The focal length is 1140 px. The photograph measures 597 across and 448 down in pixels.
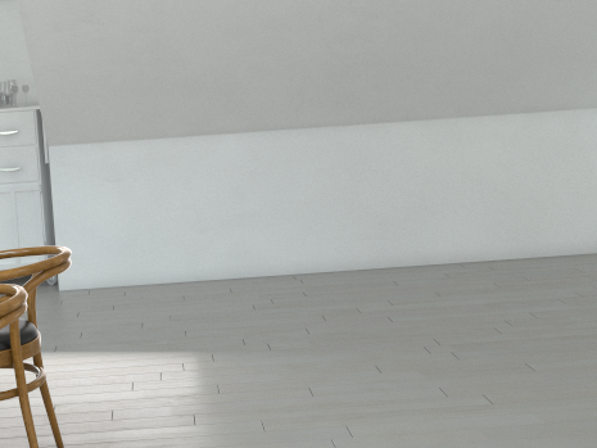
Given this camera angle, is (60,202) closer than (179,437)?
No

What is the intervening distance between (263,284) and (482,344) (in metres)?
1.97

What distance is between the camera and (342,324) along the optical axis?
5760mm

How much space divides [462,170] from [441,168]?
14cm

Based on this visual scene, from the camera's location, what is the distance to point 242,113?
687cm

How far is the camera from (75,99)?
6.52 meters

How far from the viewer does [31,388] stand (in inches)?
143

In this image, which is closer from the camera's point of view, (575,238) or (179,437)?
(179,437)

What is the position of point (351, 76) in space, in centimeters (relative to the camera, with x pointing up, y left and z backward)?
(86, -30, -668)

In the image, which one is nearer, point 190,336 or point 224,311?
point 190,336

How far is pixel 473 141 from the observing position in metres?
7.24

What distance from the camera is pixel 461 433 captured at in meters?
4.03

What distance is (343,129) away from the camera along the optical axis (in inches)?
281

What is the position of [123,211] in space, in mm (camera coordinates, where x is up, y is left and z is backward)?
(77, 1083, -7018)

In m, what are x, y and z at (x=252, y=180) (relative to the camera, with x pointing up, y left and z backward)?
(0.27, 0.29, -7.10)

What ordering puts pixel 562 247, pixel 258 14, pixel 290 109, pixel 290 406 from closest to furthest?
pixel 290 406 < pixel 258 14 < pixel 290 109 < pixel 562 247

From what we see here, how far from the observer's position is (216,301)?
21.3 feet

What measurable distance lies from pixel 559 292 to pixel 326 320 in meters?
1.31

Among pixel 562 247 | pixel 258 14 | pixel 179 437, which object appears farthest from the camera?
pixel 562 247

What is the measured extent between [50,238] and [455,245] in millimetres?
2654

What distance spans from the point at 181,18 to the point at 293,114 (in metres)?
1.19

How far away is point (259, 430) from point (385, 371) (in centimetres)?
88

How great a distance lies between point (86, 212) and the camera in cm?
699
